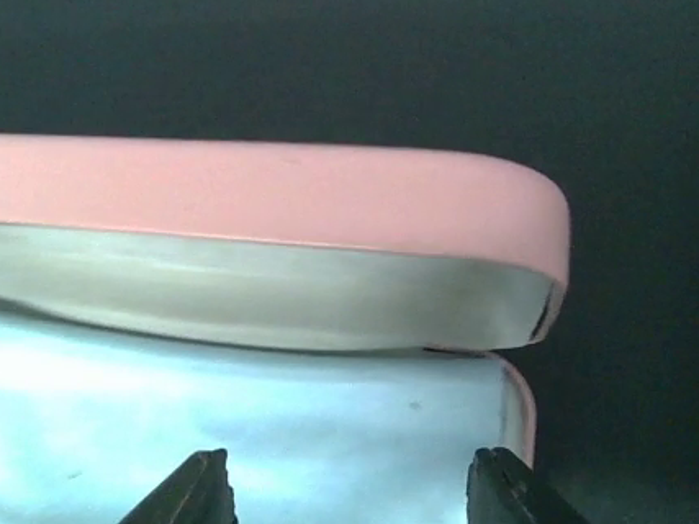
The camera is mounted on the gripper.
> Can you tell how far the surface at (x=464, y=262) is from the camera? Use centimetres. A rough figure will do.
8
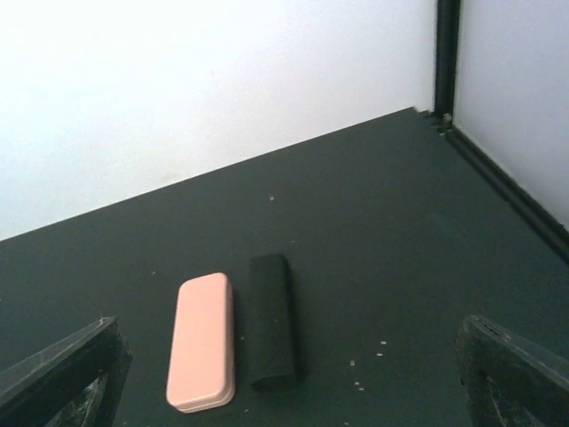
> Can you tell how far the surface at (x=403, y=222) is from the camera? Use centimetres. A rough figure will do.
49
